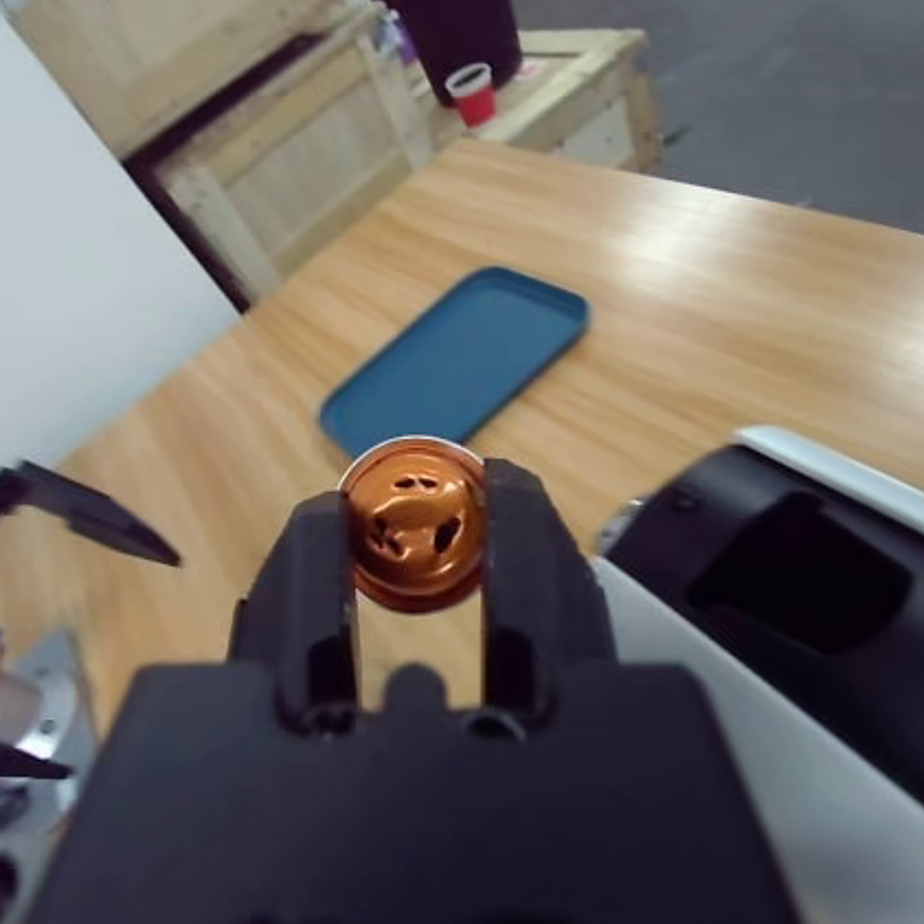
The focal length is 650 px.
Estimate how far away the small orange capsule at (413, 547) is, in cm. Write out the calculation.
True span ≈ 3.1 cm
Opposite edges: (413, 437), (413, 613)
Span in pixels = 613 - 437 = 176 px
Depth = focal length × true span / span in pixels = 650 × 3.1 / 176 = 11.4 cm
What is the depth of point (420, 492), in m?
0.113
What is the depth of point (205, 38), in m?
0.841
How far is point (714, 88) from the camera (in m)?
2.060
